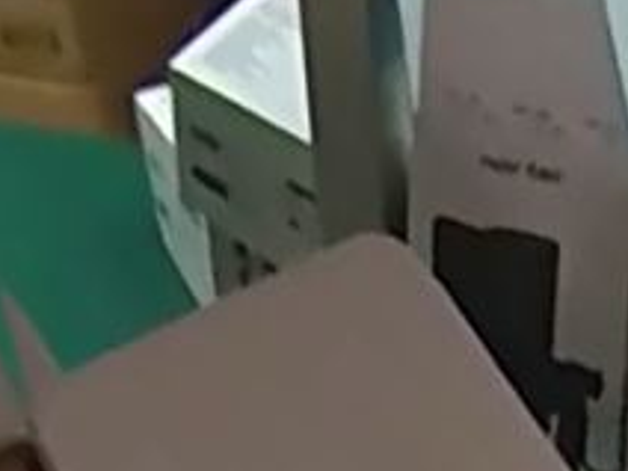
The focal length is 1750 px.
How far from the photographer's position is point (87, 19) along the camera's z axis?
2.15 metres

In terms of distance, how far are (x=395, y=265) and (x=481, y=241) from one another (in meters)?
0.26

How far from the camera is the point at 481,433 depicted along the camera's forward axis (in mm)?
554

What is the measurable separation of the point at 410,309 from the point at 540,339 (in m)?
0.29

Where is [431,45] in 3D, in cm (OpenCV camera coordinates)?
(5.3, -8.5, 78.8)

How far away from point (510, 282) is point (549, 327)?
0.03 m

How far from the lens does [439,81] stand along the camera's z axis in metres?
0.79

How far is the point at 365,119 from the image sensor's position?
0.83m

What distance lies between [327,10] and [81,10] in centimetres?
132.7

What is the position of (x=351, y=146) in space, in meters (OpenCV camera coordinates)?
(0.018, -0.043, 0.842)

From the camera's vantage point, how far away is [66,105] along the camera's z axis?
2.24 metres

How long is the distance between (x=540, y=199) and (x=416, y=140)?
0.207 ft

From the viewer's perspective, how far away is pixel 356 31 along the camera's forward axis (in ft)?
2.65

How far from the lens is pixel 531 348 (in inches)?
32.74

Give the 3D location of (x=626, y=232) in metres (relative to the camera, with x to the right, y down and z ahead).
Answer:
(0.142, -0.002, 0.785)

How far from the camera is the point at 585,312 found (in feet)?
2.65

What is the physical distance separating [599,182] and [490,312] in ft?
0.29

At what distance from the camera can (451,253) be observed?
81.8 centimetres
